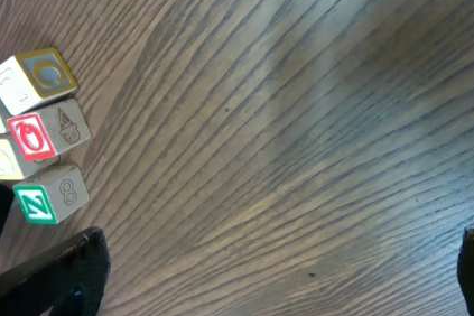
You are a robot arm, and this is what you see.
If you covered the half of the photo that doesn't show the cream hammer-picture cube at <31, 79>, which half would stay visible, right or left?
left
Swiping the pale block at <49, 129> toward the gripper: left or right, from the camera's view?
right
